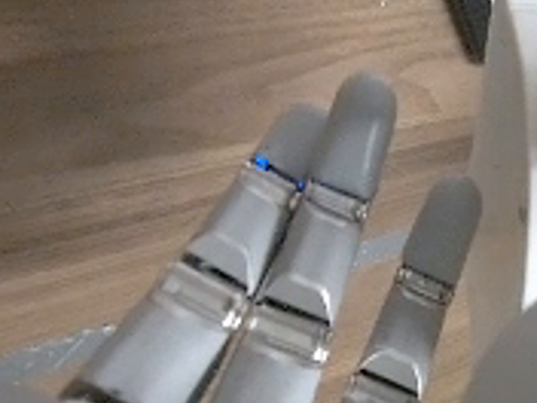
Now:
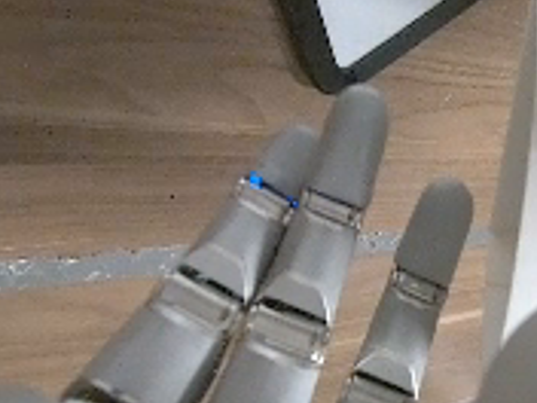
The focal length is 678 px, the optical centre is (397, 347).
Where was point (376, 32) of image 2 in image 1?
out of view
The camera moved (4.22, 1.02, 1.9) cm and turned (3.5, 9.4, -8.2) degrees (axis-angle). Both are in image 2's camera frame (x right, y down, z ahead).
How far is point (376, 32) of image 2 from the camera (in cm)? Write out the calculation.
Match in image 1: out of view, so can't triangulate
Estimated depth ≈ 32.0 cm
